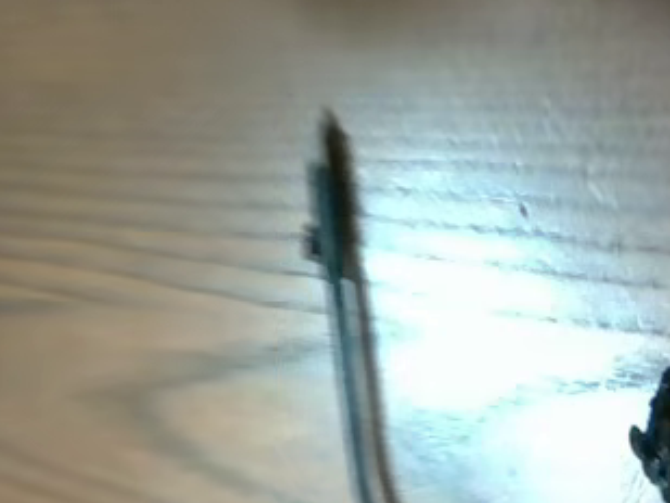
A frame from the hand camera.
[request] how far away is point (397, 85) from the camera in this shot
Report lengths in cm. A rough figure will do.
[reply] It's 16 centimeters away.
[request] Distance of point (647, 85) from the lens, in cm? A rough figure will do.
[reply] I'd say 15 centimeters.
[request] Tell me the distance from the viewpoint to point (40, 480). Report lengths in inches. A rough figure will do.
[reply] Estimated at 10 inches.
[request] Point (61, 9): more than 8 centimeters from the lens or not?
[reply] yes
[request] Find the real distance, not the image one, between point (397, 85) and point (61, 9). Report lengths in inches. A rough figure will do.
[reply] About 4 inches apart.
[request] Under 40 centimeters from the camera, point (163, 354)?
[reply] yes
